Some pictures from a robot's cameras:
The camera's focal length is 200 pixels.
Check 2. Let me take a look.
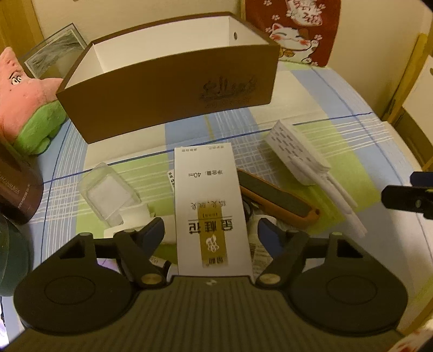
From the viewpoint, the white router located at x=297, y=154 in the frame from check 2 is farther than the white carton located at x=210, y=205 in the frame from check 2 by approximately 5.0 centimeters.
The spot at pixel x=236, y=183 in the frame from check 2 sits 17.7 centimeters from the camera.
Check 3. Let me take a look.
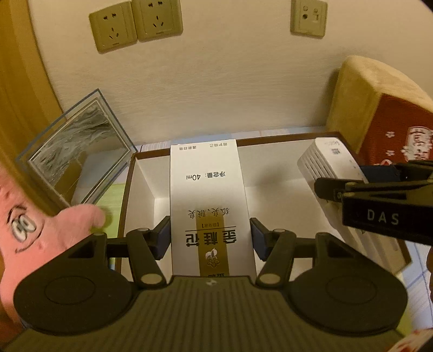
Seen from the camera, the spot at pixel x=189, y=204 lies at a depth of 13.5 centimeters.
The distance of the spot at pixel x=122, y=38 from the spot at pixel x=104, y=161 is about 24.6 centimeters.
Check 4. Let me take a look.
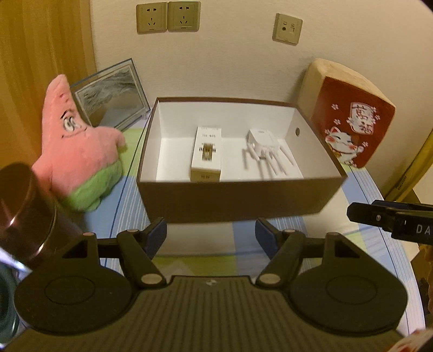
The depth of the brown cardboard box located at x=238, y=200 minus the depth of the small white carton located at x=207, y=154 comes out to -11.9 centimeters.
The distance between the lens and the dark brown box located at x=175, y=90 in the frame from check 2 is 27.4 centimeters.
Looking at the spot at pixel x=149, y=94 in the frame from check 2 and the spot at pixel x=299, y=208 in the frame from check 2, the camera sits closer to the spot at pixel x=299, y=208 in the frame from check 2.
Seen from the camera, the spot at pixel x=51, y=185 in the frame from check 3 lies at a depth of 27.1 centimeters.
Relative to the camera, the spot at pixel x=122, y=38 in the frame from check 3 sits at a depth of 28.3 centimeters.
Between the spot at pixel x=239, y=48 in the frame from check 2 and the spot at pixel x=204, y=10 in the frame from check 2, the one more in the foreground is the spot at pixel x=239, y=48 in the frame from check 2.
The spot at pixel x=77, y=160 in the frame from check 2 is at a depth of 29.1 centimeters.
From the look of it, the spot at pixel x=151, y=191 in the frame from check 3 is 34.6 centimeters from the camera.
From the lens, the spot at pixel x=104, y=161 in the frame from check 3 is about 37.0 centimeters away.
